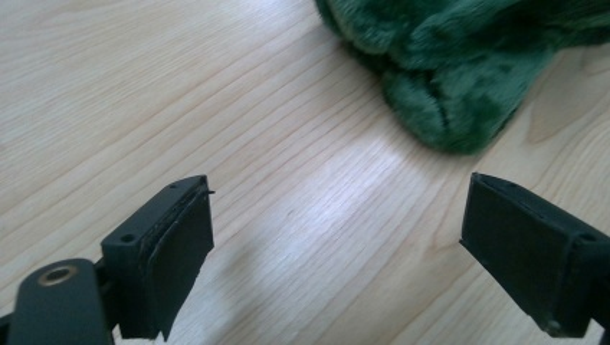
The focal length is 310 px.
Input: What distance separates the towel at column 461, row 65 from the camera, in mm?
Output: 125 millimetres
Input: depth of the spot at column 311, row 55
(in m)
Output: 0.16 metres
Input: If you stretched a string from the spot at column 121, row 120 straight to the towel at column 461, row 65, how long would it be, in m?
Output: 0.15 metres
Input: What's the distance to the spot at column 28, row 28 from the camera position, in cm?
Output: 18 centimetres
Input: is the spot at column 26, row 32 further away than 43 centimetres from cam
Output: no
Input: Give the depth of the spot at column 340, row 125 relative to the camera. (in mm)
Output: 145 millimetres
